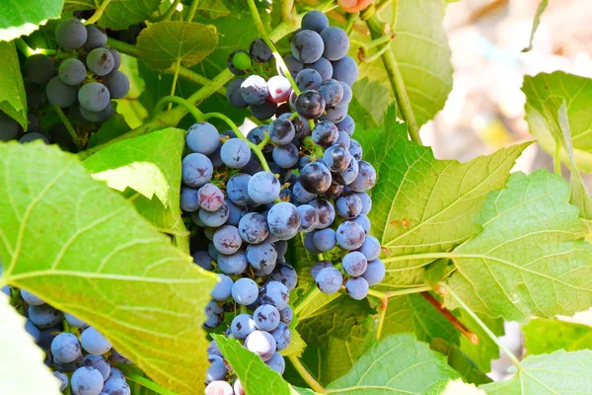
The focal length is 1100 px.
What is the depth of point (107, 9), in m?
0.456
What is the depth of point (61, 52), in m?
0.438
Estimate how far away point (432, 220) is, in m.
0.489
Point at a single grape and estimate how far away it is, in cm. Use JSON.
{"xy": [283, 220], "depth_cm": 40.5}
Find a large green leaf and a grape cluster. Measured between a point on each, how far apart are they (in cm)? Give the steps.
Large green leaf: at (425, 197), depth ≈ 48.3 cm
Grape cluster: at (77, 72), depth ≈ 43.2 cm
Gap across the image ≈ 15.2 cm
Depth gap = 48.3 - 43.2 = 5.1 cm
Distance = √(gap across the image² + depth gap²) = √(15.2² + 5.1²) = 16.0 cm
